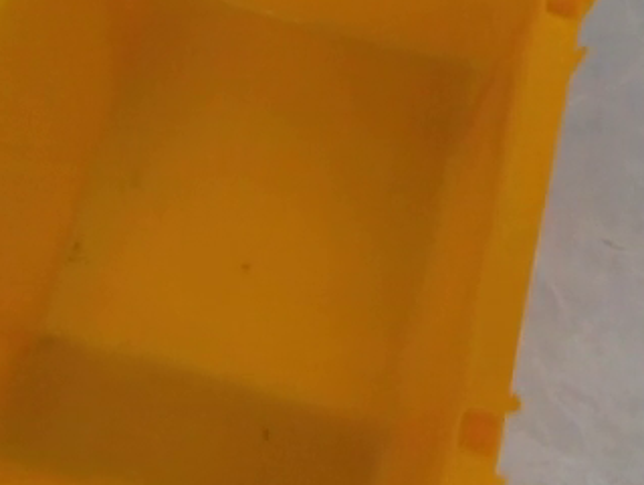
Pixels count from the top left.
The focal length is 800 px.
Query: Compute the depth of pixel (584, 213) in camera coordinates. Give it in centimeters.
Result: Around 23.2 centimeters.
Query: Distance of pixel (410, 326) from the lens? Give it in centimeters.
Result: It's about 21.9 centimeters away.
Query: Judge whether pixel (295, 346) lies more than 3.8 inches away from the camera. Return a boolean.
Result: True
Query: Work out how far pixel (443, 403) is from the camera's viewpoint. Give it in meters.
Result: Somewhere near 0.159 meters.
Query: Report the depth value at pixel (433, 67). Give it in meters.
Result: It's roughly 0.240 meters from the lens.
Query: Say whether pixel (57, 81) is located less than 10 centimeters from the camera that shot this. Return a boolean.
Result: False
